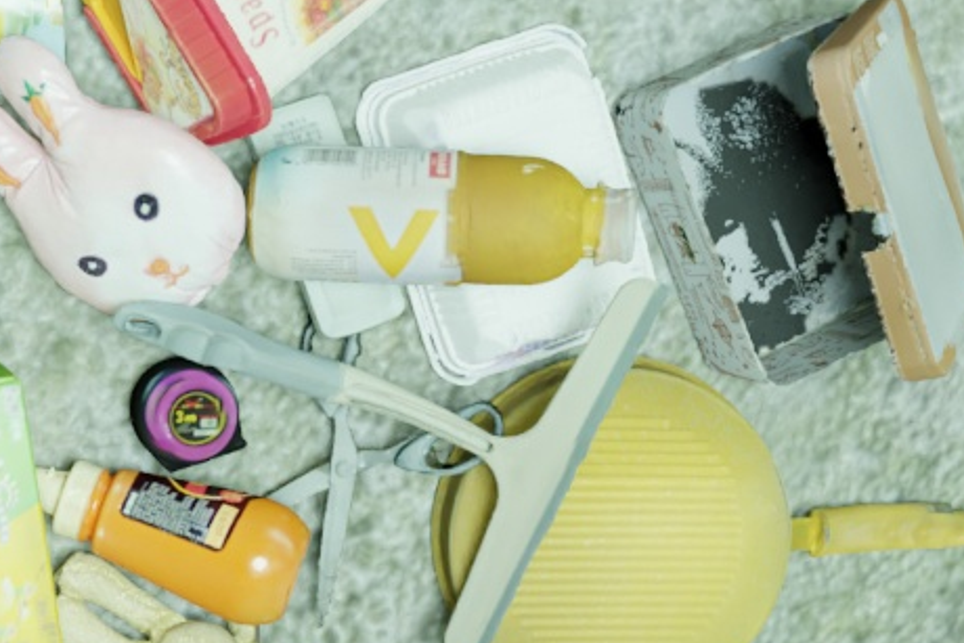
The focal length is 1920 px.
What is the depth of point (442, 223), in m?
0.917
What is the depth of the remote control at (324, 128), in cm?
100.9
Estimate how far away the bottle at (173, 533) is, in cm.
99.7
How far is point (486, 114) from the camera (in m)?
0.994
